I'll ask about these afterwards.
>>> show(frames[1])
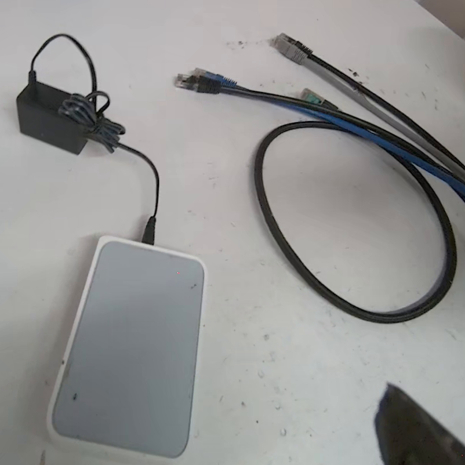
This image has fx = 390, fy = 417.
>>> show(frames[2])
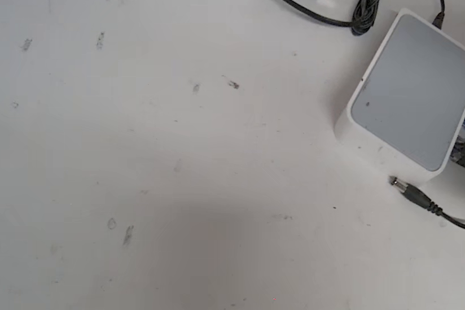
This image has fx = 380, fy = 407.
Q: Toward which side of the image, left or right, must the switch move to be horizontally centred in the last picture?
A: Left
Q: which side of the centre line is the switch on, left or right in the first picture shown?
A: Left
